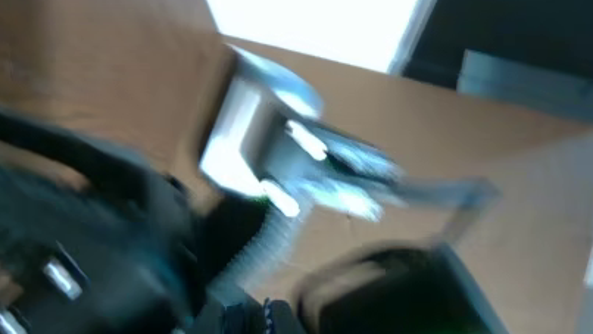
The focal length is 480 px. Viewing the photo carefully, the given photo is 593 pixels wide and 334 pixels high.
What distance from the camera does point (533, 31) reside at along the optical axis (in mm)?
793

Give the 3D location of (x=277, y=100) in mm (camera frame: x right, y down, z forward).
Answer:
(-6, -20, 146)

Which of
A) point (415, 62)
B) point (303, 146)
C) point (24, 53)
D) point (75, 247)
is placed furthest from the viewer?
point (415, 62)

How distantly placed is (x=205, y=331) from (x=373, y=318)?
10.4 cm

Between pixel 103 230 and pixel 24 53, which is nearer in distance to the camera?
pixel 103 230

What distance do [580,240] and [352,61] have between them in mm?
522

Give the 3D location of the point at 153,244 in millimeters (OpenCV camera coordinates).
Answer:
(-41, 22, 134)

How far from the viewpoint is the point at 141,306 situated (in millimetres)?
126

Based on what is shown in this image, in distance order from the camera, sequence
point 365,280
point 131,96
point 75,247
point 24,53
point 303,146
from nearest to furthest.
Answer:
point 75,247
point 303,146
point 365,280
point 24,53
point 131,96

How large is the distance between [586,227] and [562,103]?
0.230 metres

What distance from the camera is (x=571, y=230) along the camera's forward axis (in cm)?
89.8

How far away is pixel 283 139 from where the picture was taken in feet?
0.493

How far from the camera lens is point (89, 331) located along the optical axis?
0.125m

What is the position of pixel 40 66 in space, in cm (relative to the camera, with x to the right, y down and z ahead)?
(-26.8, -10.5, 47.4)

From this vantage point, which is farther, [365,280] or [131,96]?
[131,96]

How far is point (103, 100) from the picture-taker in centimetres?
62.1

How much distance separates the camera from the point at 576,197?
2.977 ft

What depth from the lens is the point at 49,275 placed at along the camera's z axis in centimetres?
12.3

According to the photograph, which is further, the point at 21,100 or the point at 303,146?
the point at 21,100

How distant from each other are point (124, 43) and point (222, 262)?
0.541m

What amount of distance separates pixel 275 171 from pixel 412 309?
65mm

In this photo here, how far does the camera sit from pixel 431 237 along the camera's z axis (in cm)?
90.8

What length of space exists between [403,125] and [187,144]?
17.14 inches
